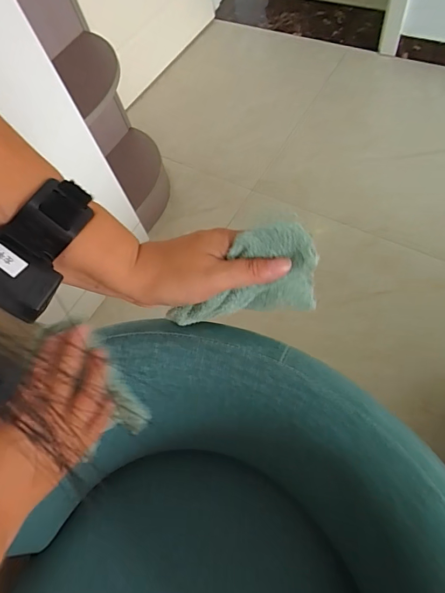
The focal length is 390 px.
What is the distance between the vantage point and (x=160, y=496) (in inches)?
21.97

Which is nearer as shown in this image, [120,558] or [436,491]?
[436,491]

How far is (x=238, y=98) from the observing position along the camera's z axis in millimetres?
1782

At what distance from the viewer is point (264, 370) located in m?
0.30

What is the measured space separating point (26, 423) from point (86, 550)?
37.4 centimetres

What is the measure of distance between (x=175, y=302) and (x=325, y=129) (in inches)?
55.59

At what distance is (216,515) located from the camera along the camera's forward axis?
1.765ft

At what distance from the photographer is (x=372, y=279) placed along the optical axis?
114.4cm

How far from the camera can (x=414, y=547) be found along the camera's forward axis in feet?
0.88

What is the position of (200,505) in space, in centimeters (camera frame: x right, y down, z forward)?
(-3.1, 29.4, 54.5)

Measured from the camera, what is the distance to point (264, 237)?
0.28 meters

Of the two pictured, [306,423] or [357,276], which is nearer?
[306,423]

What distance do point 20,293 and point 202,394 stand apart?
0.568 ft

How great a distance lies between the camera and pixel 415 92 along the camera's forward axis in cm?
145.3

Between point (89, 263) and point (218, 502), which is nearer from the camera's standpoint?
point (89, 263)

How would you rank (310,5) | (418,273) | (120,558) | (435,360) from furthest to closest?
(310,5), (418,273), (435,360), (120,558)

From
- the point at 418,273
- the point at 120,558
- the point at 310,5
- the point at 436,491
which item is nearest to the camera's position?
the point at 436,491

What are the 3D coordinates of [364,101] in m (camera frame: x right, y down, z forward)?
(0.541, -0.744, 1.479)

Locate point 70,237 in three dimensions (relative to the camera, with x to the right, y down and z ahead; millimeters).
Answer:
(-99, -39, 252)

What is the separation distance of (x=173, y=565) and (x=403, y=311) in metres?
0.87

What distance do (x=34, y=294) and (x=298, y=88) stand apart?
1.76 meters

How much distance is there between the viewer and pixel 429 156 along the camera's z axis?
130.2 cm

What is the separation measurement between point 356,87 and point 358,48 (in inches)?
9.97
